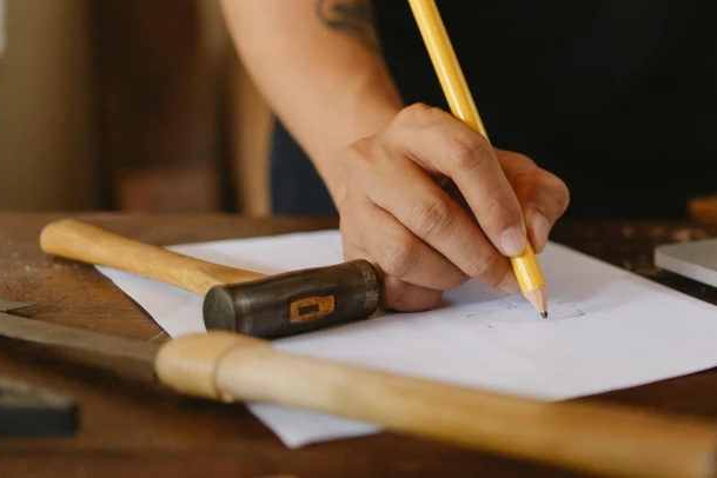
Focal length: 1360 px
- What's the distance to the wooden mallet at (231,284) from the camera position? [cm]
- It's roughly 50.0 centimetres from the lens.
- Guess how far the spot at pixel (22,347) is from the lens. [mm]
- The spot at pixel (22,347) sits about 490 millimetres away.
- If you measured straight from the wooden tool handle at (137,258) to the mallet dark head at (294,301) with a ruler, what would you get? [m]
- Straight line: 0.113 metres.
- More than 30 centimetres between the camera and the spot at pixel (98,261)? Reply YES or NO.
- YES.
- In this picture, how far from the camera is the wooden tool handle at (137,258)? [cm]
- The depth is 57.9 centimetres.
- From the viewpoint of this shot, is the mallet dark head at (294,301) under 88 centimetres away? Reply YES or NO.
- YES.
